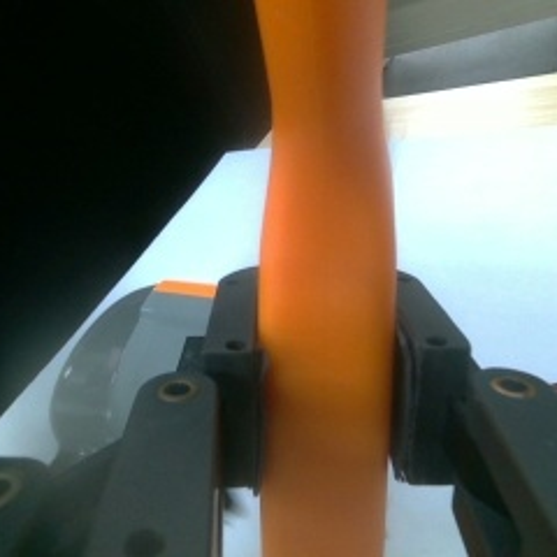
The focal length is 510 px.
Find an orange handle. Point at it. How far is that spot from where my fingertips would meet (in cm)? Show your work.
Where the fingertips would meet: pixel (308, 307), depth ≈ 11.2 cm
Orange handle: pixel (328, 235), depth ≈ 8.0 cm
Forward = object depth − fingertip depth = 8.0 − 11.2 = -3.2 cm
Right of the fingertips ≈ 0.1 cm
Down from the fingertips ≈ -1.3 cm
Distance = √(forward² + right² + down²) = √((-3.2)² + 0.1² + (-1.3)²) = 3.5 cm
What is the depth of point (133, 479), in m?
0.054
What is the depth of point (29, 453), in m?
0.351
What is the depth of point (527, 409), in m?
0.064
